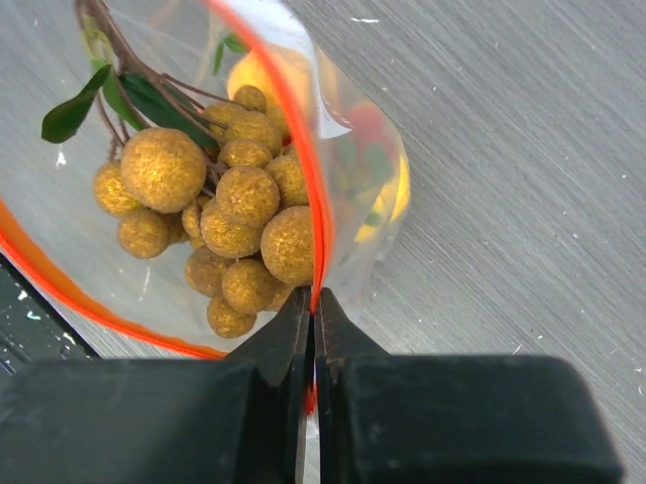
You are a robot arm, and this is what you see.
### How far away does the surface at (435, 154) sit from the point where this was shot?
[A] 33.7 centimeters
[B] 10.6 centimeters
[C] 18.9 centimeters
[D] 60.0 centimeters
[A]

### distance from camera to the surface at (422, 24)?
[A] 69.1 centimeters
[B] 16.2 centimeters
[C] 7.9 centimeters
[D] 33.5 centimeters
[D]

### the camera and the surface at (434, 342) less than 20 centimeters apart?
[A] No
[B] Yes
[A]

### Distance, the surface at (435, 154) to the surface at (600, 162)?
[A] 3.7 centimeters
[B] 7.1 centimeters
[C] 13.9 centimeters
[C]

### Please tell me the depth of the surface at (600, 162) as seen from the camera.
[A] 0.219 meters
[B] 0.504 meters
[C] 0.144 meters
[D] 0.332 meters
[D]

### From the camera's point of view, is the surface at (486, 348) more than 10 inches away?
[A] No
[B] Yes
[B]

